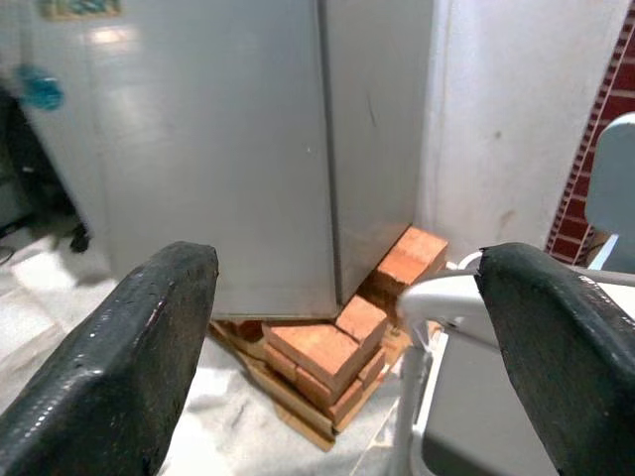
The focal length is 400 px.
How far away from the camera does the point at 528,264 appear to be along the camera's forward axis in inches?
3.26

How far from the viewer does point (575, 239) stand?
0.81 metres

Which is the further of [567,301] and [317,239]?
[317,239]

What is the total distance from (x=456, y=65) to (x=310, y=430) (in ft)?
2.69

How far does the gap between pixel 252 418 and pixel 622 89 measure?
3.085 ft

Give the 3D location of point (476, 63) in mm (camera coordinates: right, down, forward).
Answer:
(316, -339, 773)

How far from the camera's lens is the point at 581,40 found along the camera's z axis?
2.119 feet

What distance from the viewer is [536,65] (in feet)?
2.33

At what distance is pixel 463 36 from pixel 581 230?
454mm

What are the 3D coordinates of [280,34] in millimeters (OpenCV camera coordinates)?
(-45, -253, 492)

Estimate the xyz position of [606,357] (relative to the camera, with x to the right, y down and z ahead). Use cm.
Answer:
(4.4, 1.8, 5.9)

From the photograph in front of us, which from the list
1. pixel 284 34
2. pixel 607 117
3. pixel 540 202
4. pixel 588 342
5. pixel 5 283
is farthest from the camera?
pixel 5 283

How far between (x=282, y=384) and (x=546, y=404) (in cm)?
86.1

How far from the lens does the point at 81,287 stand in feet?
4.21

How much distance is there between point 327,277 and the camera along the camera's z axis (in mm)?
744

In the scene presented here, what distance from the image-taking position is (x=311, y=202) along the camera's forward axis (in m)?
0.64

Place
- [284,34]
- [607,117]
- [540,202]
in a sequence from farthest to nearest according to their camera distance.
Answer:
[540,202], [607,117], [284,34]

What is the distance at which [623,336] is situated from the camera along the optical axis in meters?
0.06

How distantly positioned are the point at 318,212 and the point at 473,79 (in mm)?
446

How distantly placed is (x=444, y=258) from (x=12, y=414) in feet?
3.40

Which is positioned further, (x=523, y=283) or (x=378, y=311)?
(x=378, y=311)

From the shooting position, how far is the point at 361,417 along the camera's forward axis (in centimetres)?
85.8
